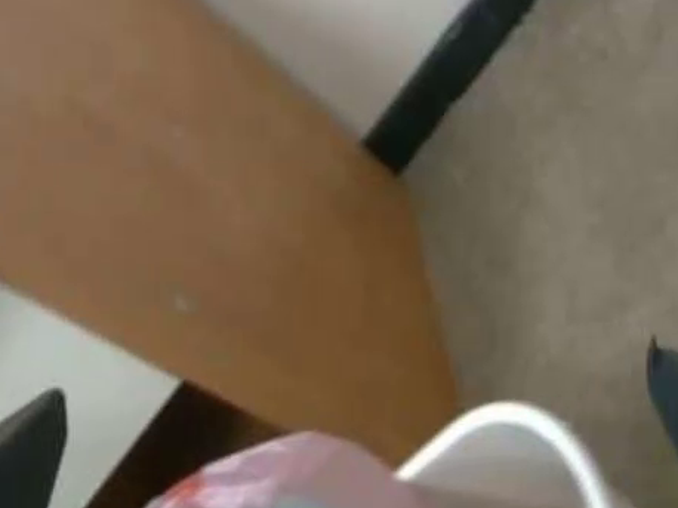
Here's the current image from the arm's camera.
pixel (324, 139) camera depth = 706 millimetres
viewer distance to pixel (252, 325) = 473 millimetres
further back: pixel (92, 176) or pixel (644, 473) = pixel (644, 473)
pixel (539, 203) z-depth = 645 millimetres
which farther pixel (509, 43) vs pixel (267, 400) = pixel (509, 43)
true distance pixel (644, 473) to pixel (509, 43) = 351 millimetres
